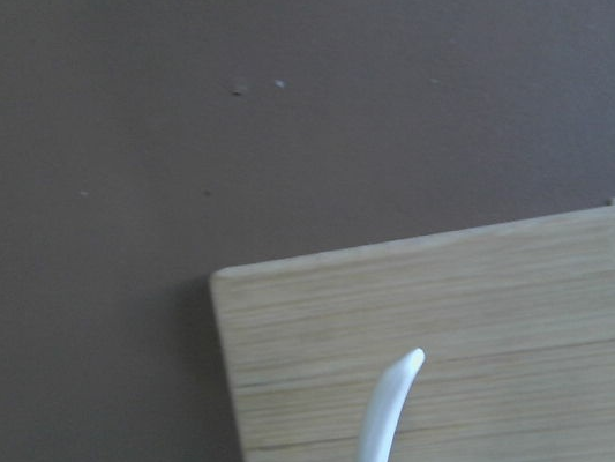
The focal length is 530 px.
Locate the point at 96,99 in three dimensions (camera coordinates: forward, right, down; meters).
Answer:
(0.207, -0.081, -0.050)

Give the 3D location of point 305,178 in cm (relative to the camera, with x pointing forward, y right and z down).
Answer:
(19.8, -0.1, -1.9)

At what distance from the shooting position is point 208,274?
204mm

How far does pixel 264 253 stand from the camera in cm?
20.1

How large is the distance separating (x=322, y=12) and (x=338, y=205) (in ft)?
0.229

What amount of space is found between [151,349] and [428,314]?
10.7 cm

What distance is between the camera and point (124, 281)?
0.209m

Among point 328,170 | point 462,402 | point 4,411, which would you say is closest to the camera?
point 462,402

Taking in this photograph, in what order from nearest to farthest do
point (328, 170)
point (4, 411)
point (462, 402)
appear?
1. point (462, 402)
2. point (328, 170)
3. point (4, 411)

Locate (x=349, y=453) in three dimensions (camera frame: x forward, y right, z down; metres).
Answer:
(0.182, 0.014, 0.076)

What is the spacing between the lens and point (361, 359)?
0.180 metres

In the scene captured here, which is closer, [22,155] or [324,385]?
[324,385]

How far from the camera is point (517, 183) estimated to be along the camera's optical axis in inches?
7.46

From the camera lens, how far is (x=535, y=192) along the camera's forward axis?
0.619 feet

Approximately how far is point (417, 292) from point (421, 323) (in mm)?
11

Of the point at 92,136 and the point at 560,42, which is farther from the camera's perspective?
the point at 92,136

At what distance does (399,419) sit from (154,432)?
0.322 feet

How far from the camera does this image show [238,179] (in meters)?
0.202

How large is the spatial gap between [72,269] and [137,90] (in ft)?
0.244

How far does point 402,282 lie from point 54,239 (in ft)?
0.447

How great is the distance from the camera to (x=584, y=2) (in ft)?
0.604

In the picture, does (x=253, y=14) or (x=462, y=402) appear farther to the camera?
(x=253, y=14)

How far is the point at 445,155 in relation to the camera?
0.192m
